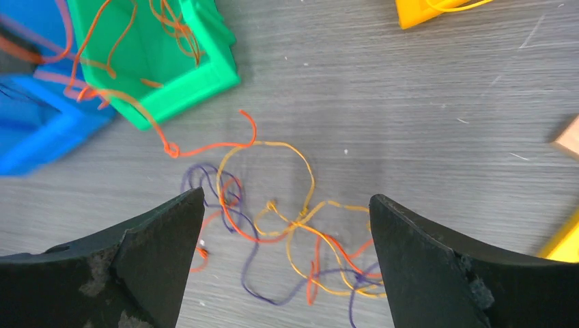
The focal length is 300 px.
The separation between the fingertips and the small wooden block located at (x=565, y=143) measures 20.3 cm.
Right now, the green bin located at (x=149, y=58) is 27.8 cm from the gripper tips.
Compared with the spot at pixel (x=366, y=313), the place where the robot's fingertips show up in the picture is higher.
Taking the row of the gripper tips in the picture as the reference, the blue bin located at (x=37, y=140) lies above it.
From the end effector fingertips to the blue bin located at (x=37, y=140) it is 31.6 cm.
